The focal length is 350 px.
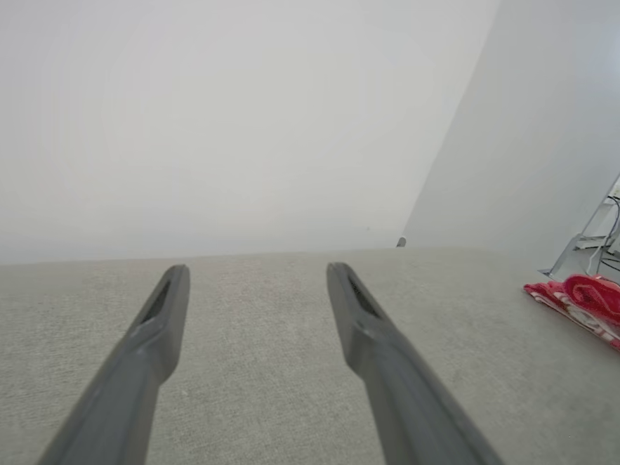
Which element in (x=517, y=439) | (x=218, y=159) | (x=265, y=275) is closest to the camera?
(x=517, y=439)

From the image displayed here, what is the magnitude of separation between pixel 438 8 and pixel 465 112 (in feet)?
0.741

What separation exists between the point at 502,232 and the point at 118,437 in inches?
46.02

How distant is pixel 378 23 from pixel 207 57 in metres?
0.265

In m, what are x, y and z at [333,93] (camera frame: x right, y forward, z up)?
(0.036, 0.535, 0.213)

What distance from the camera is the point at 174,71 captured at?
396 mm

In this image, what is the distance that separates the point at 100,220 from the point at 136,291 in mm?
205

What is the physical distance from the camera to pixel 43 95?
0.336 metres

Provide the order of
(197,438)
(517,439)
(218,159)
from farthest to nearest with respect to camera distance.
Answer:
(218,159), (517,439), (197,438)

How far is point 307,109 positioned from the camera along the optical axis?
524mm

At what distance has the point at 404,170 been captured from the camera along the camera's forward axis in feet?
2.330

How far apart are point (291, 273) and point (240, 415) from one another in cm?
17.9

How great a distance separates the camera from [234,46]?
0.418m

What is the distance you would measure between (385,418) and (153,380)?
0.049 metres

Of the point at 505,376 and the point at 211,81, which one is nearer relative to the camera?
the point at 505,376

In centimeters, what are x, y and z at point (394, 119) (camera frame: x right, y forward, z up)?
(14.8, 62.9, 20.0)

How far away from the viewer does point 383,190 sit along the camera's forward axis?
709 millimetres

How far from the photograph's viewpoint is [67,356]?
0.708ft

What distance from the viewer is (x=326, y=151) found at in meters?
0.585

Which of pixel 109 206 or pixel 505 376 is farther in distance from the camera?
pixel 109 206

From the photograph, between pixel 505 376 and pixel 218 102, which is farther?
pixel 218 102

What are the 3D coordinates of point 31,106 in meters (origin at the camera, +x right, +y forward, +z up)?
(-0.305, 0.335, 0.140)

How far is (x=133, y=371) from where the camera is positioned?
0.069 meters
